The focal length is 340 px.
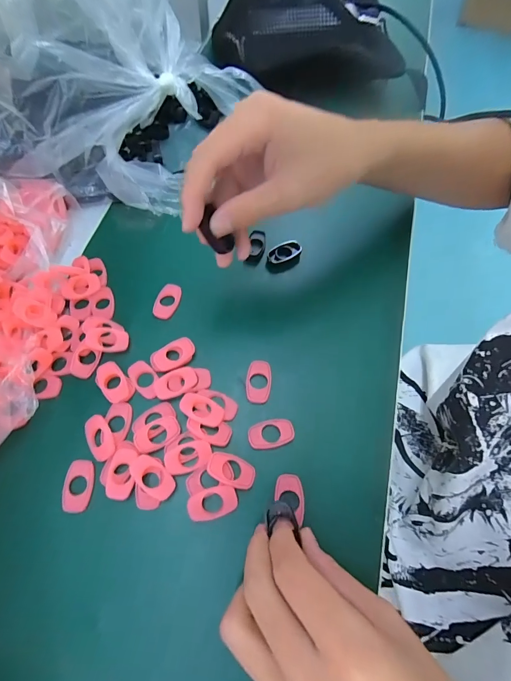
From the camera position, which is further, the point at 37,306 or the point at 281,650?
the point at 37,306

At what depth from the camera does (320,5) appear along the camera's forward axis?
41.6cm

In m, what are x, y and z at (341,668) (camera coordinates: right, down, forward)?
(0.031, 0.122, 0.123)

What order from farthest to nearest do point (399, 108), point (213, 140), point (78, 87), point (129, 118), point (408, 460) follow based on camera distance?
point (399, 108)
point (408, 460)
point (129, 118)
point (78, 87)
point (213, 140)

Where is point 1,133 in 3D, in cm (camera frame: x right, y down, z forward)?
(-22.0, -17.7, 28.2)

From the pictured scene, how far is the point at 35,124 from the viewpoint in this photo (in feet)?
0.917

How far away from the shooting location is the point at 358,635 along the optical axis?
0.419 feet

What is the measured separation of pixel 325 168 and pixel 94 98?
22.1 cm

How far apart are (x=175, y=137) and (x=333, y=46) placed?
192 millimetres

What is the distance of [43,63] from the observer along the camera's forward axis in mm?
267

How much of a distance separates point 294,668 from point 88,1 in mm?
438

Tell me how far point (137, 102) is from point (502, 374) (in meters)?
0.374

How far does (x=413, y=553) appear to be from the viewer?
1.089 ft

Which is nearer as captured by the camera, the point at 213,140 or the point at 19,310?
the point at 213,140

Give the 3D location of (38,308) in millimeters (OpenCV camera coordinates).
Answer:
(-177, -25, 260)

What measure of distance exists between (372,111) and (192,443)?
1.482 ft

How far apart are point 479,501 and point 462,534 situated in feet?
0.113

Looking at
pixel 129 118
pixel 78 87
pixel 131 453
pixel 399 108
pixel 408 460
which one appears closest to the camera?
pixel 131 453

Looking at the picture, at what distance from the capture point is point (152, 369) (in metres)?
0.256

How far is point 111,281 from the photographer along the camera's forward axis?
331 millimetres

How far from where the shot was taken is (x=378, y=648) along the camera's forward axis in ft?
0.416

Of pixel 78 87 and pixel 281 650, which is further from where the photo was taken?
pixel 78 87

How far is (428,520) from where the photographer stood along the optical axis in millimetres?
314
